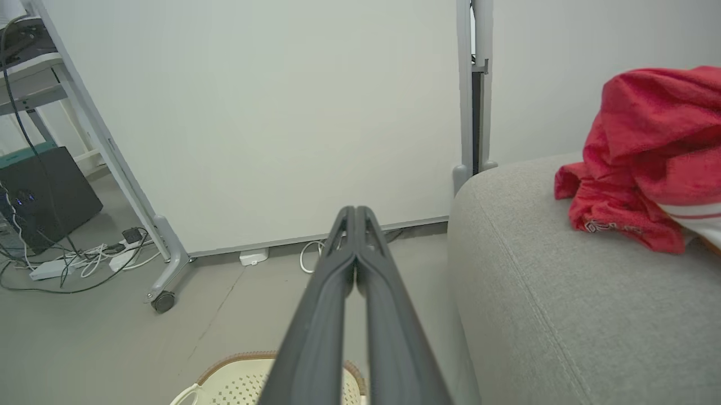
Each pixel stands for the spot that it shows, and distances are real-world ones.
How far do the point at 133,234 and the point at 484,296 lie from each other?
1542 millimetres

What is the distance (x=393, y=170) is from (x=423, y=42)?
0.323 meters

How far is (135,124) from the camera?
75.2cm

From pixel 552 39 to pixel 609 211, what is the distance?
554mm

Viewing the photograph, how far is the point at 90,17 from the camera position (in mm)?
624

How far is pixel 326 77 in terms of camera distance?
2.209ft

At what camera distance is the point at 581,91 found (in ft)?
2.137

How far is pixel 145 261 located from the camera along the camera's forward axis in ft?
3.725

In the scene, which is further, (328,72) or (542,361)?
(328,72)

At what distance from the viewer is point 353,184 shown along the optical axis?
81.2cm

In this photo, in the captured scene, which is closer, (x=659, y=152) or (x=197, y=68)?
(x=659, y=152)

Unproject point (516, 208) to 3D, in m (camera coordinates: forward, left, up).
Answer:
(0.365, -0.213, -0.010)

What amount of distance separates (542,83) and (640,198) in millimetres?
529

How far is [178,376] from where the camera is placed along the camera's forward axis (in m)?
0.639

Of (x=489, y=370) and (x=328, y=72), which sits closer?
(x=489, y=370)

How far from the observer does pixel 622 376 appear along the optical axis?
17.8 centimetres

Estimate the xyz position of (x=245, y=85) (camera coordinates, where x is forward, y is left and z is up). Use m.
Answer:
(0.689, 0.280, 0.292)

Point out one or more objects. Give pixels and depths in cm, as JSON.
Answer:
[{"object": "seat", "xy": [563, 293], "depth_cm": 24.5}]
